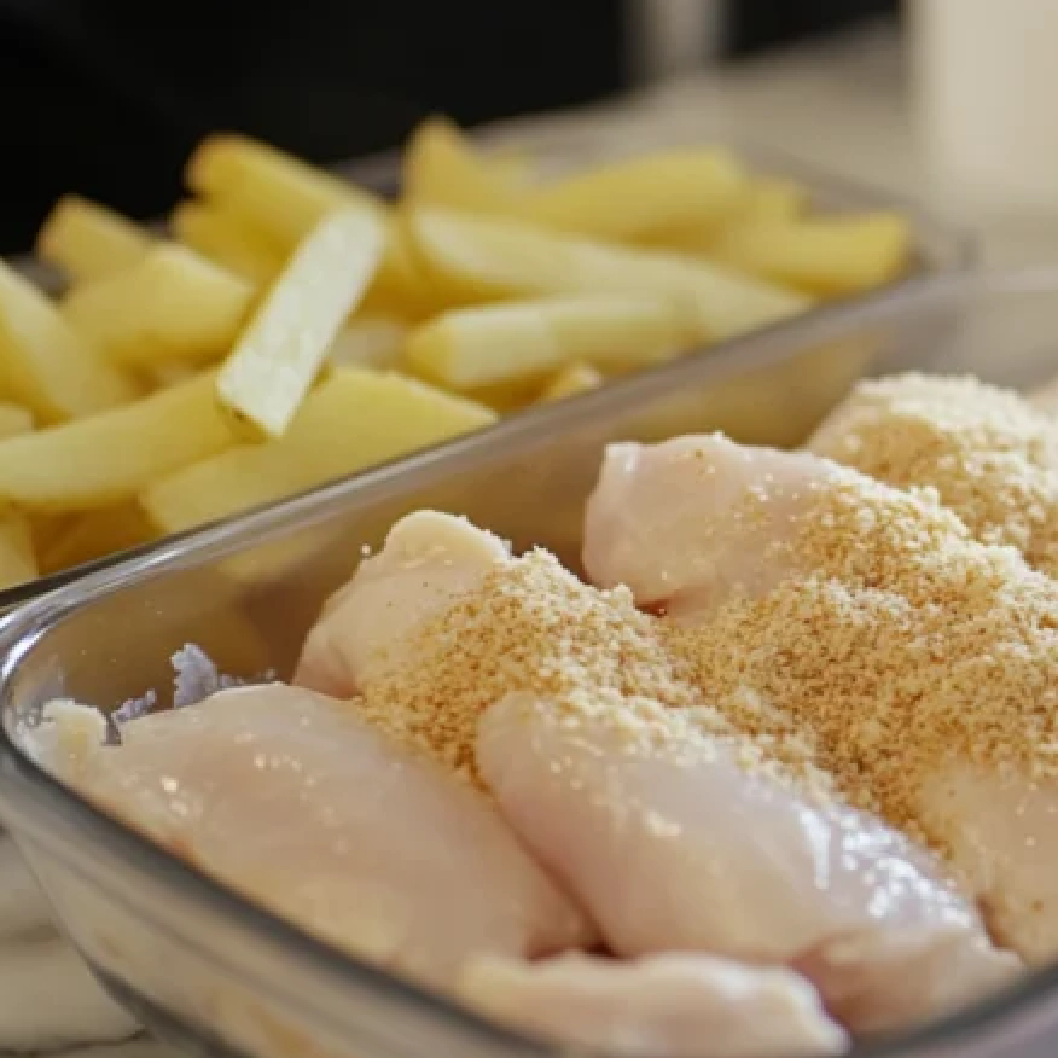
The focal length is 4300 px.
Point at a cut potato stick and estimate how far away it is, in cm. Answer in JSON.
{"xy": [595, 274], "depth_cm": 96.1}
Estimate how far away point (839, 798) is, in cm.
76.2
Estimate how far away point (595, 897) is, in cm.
74.9
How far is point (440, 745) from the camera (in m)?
0.78
